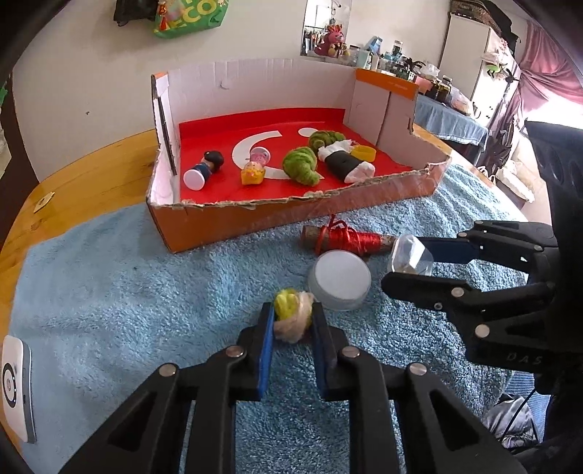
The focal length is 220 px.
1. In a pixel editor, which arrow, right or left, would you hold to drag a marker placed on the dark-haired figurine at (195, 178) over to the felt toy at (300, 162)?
right
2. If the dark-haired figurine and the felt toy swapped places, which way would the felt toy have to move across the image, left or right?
left
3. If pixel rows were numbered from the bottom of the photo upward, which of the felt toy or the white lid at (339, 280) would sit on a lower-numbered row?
the white lid
